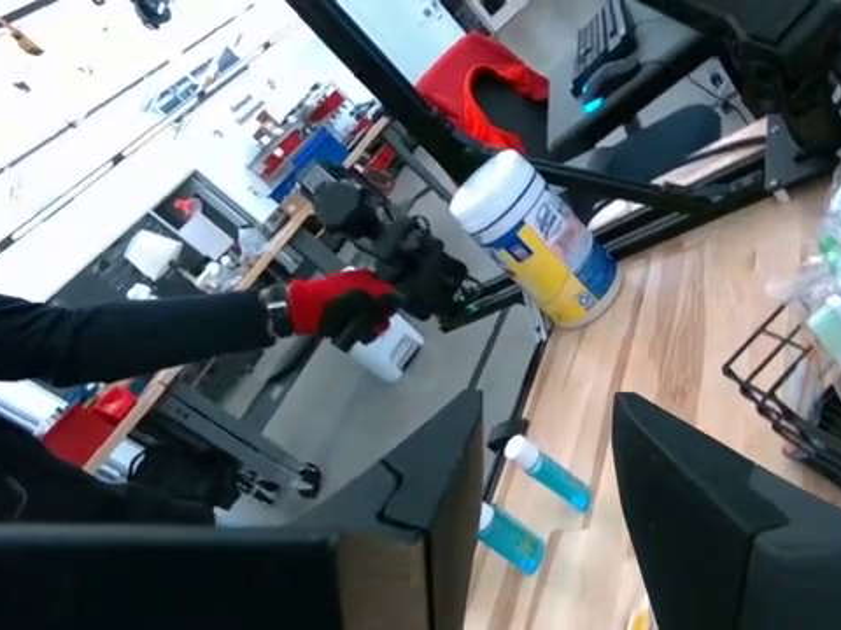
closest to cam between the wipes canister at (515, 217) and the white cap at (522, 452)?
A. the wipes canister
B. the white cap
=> B. the white cap
